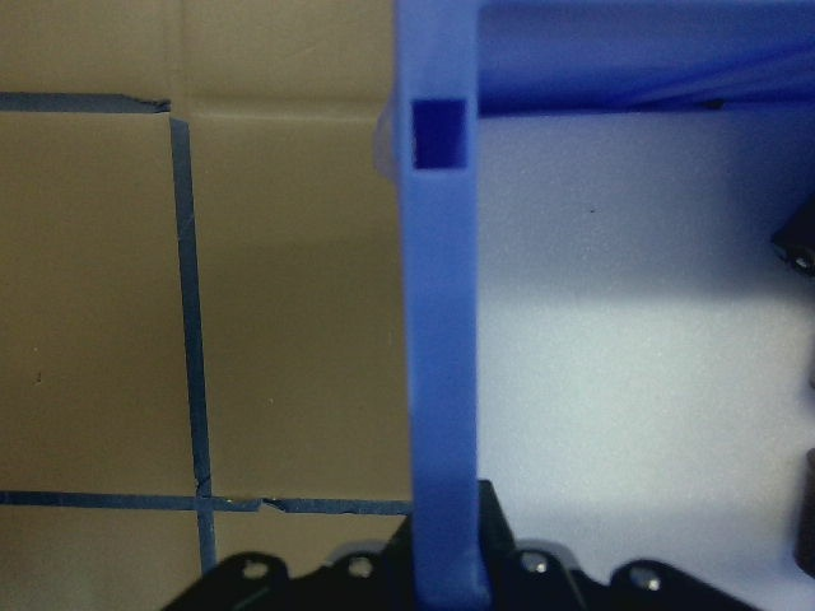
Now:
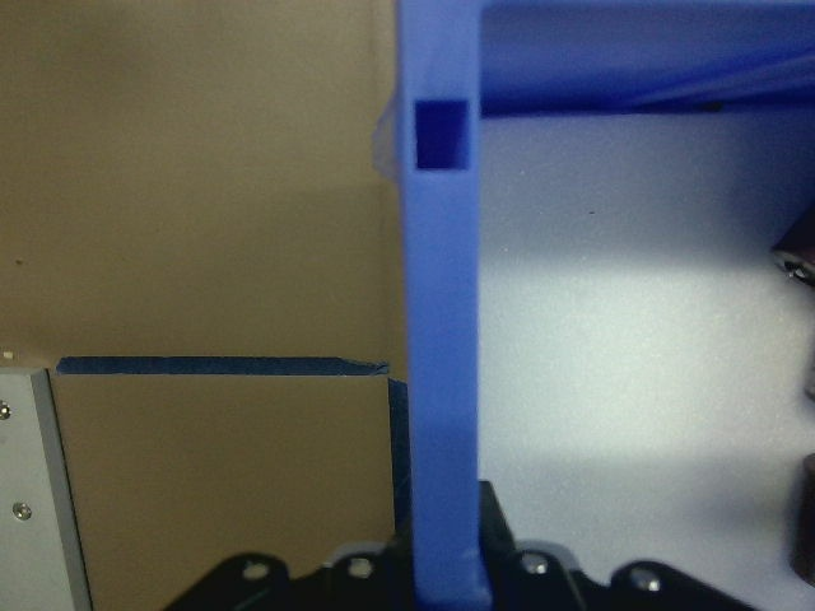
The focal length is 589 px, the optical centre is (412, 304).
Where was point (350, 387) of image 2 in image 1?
[134, 125]
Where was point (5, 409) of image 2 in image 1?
out of view
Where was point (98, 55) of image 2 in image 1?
out of view
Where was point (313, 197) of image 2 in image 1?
out of view
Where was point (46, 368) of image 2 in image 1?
out of view
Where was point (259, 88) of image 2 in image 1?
out of view
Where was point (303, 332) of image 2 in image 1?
[89, 68]
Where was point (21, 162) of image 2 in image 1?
out of view
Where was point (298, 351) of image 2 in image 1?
[84, 88]
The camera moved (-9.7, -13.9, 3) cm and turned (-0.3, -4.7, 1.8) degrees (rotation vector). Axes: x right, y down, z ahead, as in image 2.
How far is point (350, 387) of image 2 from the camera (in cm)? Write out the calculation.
Same point in image 1: (134, 125)
Lens distortion: small
Without the rotation = (134, 125) rotated by (0.3, 4.7, -1.8) degrees = (185, 136)
Parallax in y = 136 - 387 = -251 px
Pixels from centre = 136 - 304 = -168 px
Depth = (focal length · move down - pixels from centre · move ahead) / parallax = (589 · (-13.9) - (-168) · 3) / (-251) = (-8187.1 - (-504)) / (-251) = -7683.1 / (-251) = 30.6 cm
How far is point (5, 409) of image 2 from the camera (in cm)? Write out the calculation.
Same point in image 1: out of view, so can't triangulate
Depth by eye ≈ 31.6 cm
